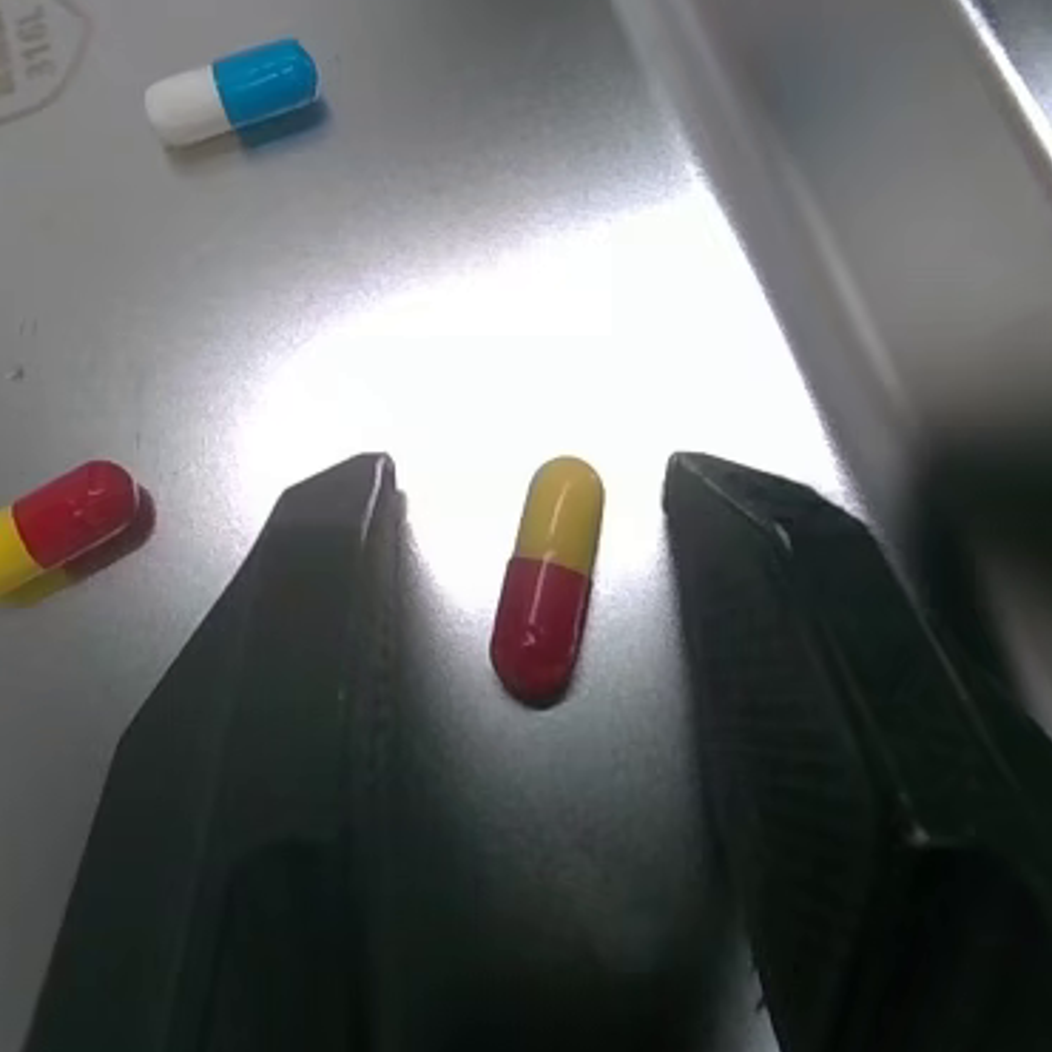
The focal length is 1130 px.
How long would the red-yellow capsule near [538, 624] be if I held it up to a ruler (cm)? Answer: 2.2
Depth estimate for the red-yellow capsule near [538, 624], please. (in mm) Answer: 95
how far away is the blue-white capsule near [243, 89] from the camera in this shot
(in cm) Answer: 11.6
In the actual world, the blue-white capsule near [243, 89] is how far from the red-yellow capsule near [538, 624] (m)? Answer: 0.062
